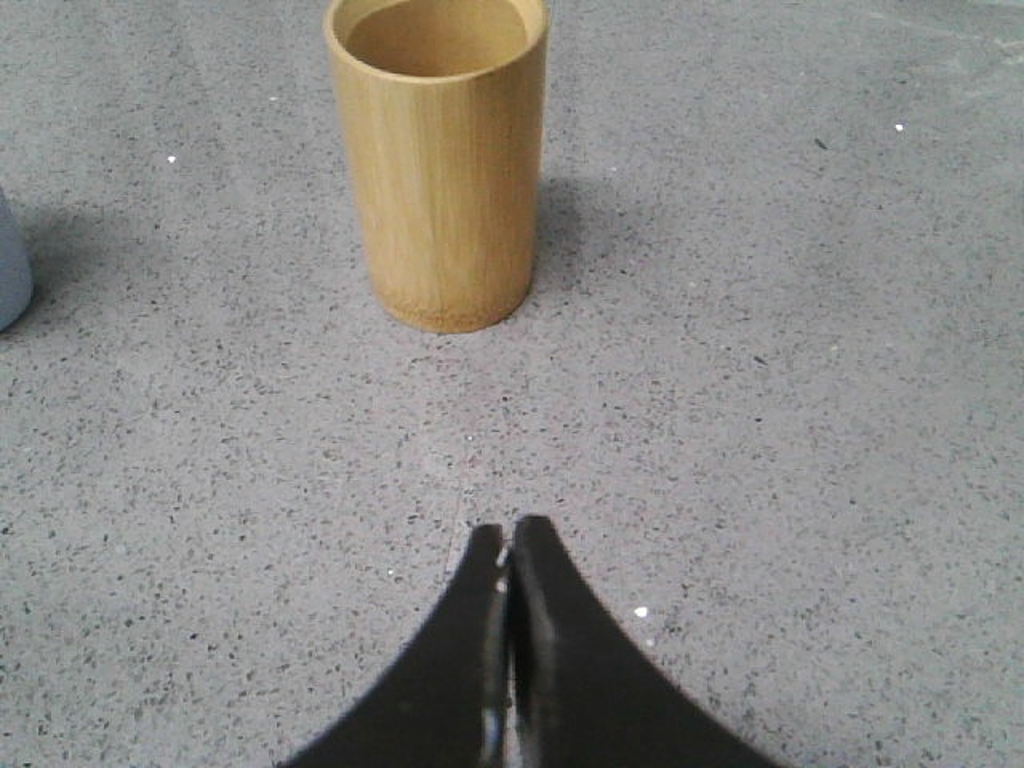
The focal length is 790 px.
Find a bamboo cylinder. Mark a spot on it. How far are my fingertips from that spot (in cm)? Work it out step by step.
Where the fingertips would meet: pixel (527, 581), depth ≈ 11.7 cm
Bamboo cylinder: pixel (439, 79), depth ≈ 26.0 cm
Ahead = object depth - fingertip depth = 26.0 - 11.7 = 14.3 cm
Right of the fingertips ≈ -2.5 cm
Down from the fingertips ≈ -12.6 cm
Straight-line distance = √(ahead² + right² + down²) = √(14.3² + (-2.5)² + (-12.6)²) = 19.2 cm
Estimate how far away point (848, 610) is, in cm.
28.4
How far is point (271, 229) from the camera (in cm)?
40.0
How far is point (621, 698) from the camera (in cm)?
7.1
